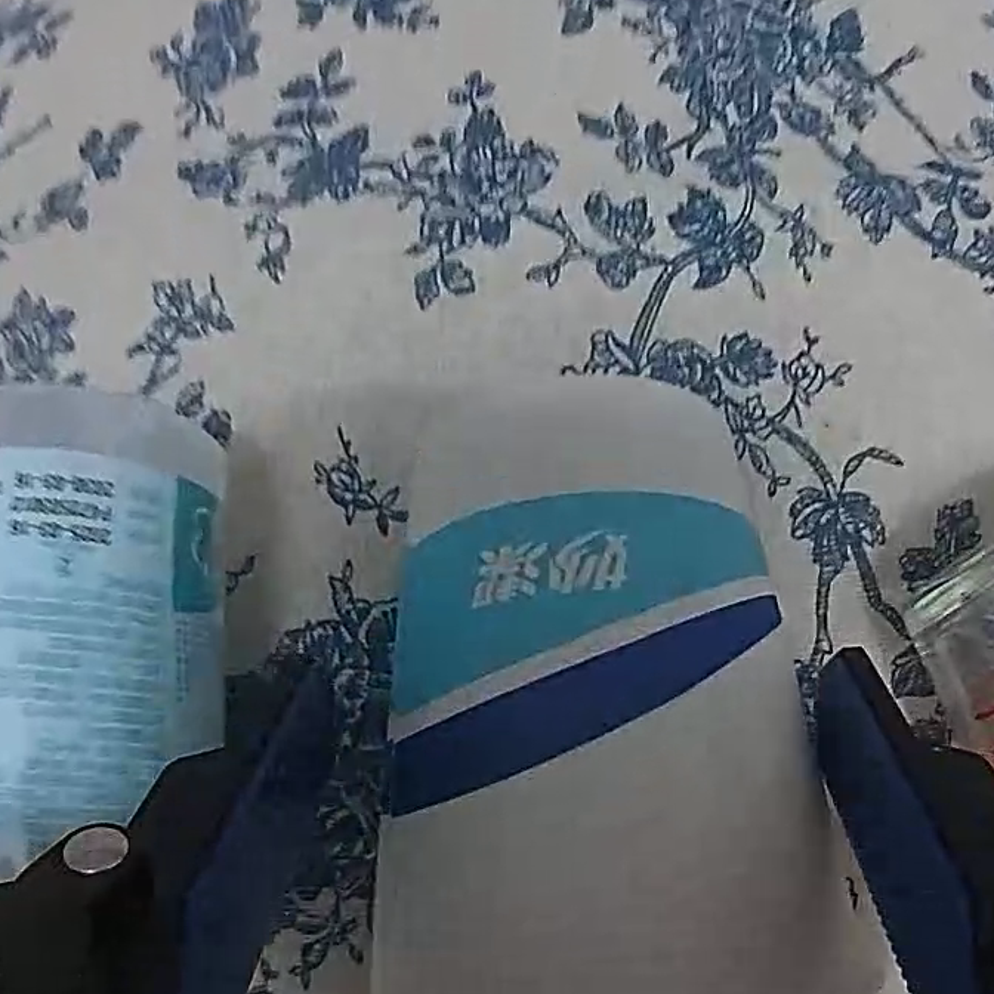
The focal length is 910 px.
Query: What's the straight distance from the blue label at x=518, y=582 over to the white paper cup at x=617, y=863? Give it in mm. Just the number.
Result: 34
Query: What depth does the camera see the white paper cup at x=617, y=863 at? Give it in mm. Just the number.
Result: 86
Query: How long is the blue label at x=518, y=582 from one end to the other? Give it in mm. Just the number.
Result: 42
